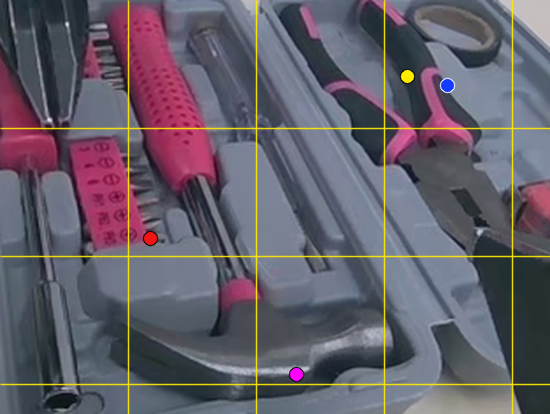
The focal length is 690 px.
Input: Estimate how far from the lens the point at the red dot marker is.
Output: Approx. 20.6 centimeters
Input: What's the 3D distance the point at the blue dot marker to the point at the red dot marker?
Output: Approx. 14.7 centimeters
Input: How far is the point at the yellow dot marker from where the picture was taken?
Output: Approx. 28.6 centimeters
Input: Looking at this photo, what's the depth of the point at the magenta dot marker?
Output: Approx. 18.1 centimeters
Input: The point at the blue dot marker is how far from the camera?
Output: Approx. 28.9 centimeters
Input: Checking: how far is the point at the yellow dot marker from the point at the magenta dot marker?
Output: Approx. 14.9 centimeters
